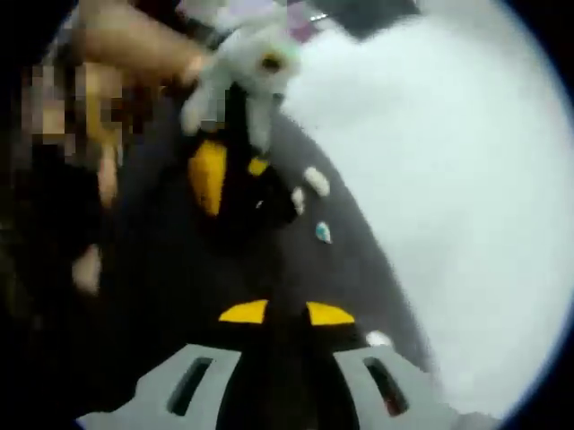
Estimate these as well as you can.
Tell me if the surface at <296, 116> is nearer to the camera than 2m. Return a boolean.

True

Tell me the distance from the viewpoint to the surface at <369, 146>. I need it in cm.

Approximately 72.5cm.

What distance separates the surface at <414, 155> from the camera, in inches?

Approximately 22.6in.

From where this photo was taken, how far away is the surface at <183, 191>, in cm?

Approximately 14.1cm.

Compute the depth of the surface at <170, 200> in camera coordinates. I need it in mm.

Approximately 126mm.

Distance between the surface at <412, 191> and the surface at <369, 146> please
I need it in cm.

Approximately 27.9cm.

